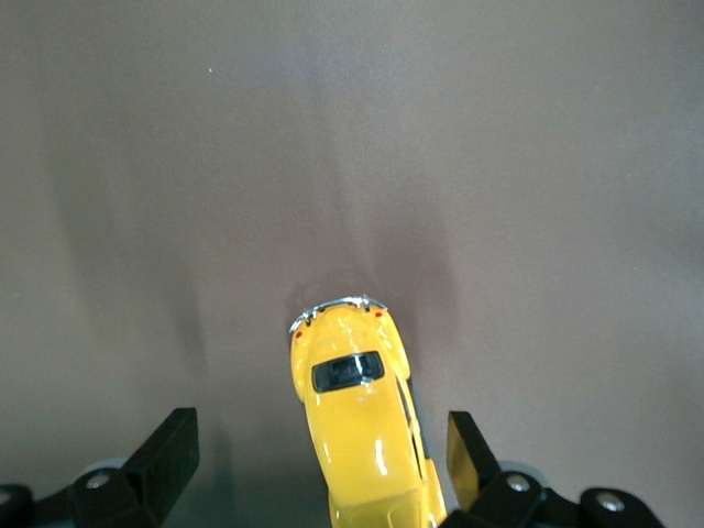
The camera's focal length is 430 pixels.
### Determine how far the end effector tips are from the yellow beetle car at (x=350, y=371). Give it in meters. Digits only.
0.024

